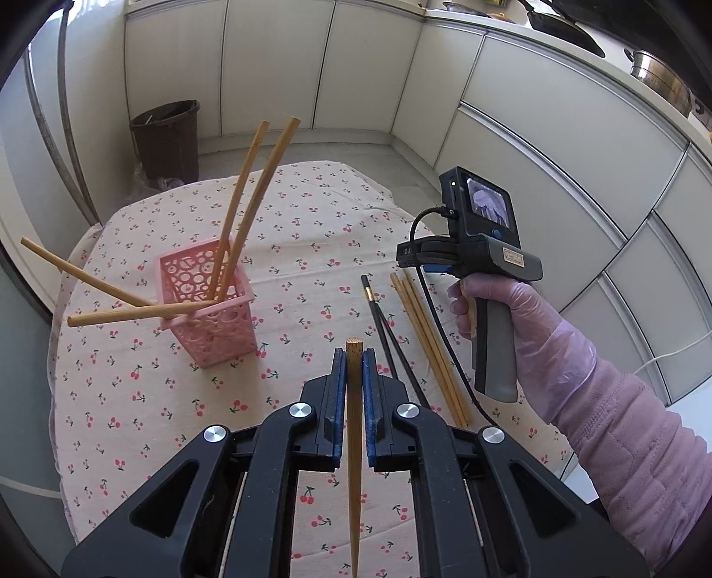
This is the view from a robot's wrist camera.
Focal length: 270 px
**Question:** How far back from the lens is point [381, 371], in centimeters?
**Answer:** 28.5 cm

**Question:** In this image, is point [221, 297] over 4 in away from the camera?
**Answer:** yes

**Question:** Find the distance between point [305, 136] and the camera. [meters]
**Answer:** 1.094 m

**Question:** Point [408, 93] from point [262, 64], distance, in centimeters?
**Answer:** 65.7 cm

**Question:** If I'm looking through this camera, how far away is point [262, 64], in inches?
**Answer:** 28.8 in

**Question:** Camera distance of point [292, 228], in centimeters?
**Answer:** 37.7 cm

